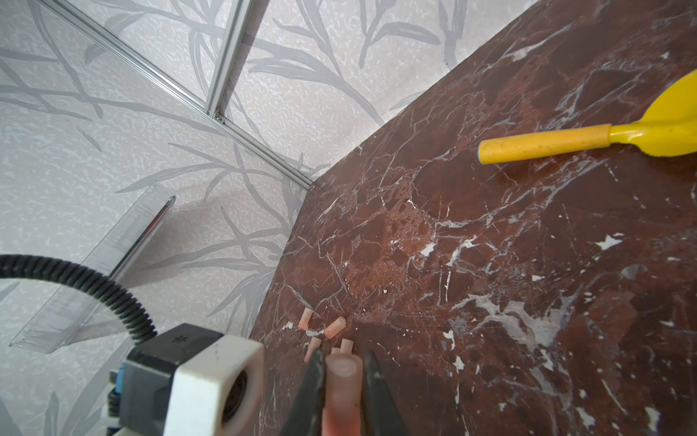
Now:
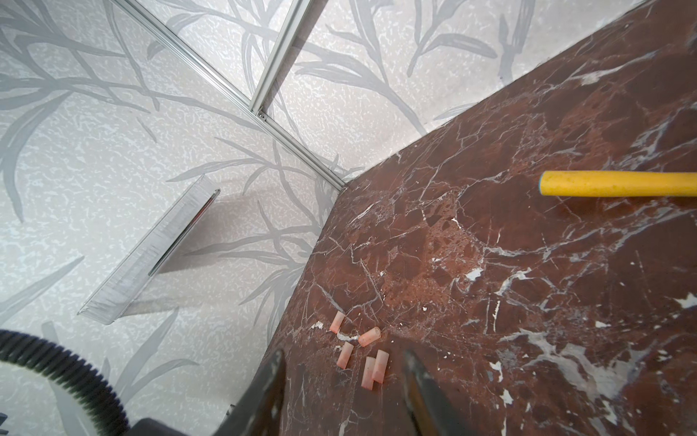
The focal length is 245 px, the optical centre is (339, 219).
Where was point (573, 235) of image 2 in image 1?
[510, 198]
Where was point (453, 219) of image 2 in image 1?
[408, 200]
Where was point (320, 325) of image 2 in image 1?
[290, 325]
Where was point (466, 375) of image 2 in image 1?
[423, 349]
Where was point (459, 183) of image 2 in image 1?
[413, 166]
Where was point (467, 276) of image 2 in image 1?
[422, 252]
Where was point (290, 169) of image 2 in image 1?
[255, 171]
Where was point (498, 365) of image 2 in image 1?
[450, 334]
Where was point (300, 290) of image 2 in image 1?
[271, 293]
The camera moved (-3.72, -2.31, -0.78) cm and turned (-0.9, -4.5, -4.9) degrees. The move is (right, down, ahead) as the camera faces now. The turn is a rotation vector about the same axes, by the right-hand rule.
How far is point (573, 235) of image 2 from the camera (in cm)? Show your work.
Match in image 1: (510, 198)
Lens distortion: small
With the camera's turn undone = (510, 198) rotated by (0.9, 4.5, 4.9) degrees = (542, 209)
Parallax in x = 542 - 573 = -31 px
Pixels from centre = 542 - 339 = 203 px
Depth = (focal length × move right - pixels from centre × move ahead) / parallax = (245 × (-3.72) - 203 × (-0.78)) / (-31) = (-911.4 - (-158.34)) / (-31) = -753.06 / (-31) = 24.3 cm
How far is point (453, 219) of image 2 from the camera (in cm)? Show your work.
Match in image 1: (408, 200)
Lens distortion: small
With the camera's turn undone = (408, 200) rotated by (0.9, 4.5, 4.9) degrees = (431, 203)
Parallax in x = 431 - 453 = -22 px
Pixels from centre = 431 - 339 = 92 px
Depth = (focal length × move right - pixels from centre × move ahead) / parallax = (245 × (-3.72) - 92 × (-0.78)) / (-22) = (-911.4 - (-71.76)) / (-22) = -839.64 / (-22) = 38.2 cm
